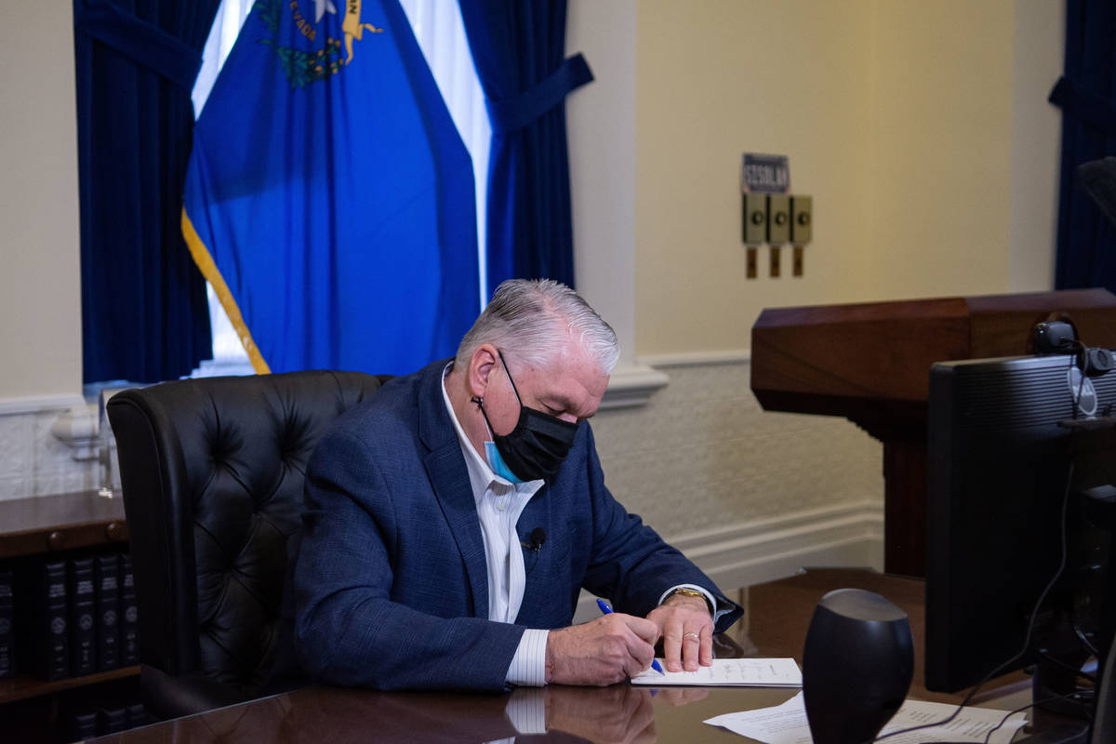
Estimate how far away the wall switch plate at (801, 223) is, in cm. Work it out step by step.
Opposite edges: (801, 195), (801, 246)
Physical span ≈ 21.9 cm
Span in the image = 246 - 195 = 51 px
Focal length ≈ 1060 px
Depth = focal length · physical span / span in the image = 1060 · 21.9 / 51 = 455.2 cm
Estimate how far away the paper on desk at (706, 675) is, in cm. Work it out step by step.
Opposite edges: (631, 680), (802, 678)
Physical span ≈ 22.7 cm
Span in the image = √((802 - 631)² + (680 - 678)²) = 171 px
Depth = focal length · physical span / span in the image = 1060 · 22.7 / 171 = 140.7 cm
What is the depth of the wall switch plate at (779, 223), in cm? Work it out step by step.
Opposite edges: (779, 193), (779, 246)
Physical span ≈ 22.4 cm
Span in the image = 246 - 193 = 53 px
Depth = focal length · physical span / span in the image = 1060 · 22.4 / 53 = 448.0 cm
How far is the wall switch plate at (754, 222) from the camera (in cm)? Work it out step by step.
Opposite edges: (754, 192), (754, 246)
Physical span ≈ 22.6 cm
Span in the image = 246 - 192 = 54 px
Depth = focal length · physical span / span in the image = 1060 · 22.6 / 54 = 443.6 cm
